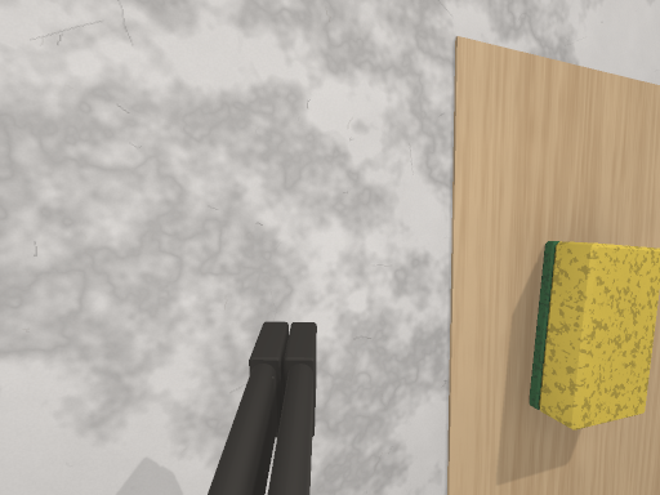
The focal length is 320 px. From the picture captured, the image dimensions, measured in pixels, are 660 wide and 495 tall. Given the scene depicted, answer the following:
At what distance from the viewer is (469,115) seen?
0.17m

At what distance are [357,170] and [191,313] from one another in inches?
3.75

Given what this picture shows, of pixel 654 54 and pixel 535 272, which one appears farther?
pixel 654 54

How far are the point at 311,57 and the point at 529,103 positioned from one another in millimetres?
130

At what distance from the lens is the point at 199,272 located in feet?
0.42

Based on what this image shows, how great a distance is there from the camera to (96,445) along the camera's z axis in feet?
0.39

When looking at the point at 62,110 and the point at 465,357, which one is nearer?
the point at 62,110

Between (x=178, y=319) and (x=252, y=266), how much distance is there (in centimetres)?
3.5

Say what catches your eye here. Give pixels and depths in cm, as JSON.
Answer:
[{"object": "sponge", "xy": [594, 331], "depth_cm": 17.4}]

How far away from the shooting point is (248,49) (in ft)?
0.42

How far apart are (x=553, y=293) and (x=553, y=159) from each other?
0.265ft

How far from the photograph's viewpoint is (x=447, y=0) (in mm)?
160

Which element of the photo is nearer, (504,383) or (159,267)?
(159,267)

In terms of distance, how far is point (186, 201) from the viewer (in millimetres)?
124

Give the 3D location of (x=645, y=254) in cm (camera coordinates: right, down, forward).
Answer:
(18.4, 0.4, 18.6)

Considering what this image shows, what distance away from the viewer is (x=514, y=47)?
0.582 feet

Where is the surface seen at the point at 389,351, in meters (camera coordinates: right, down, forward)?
(0.031, 0.053, 0.162)

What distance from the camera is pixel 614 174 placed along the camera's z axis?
21.4 cm
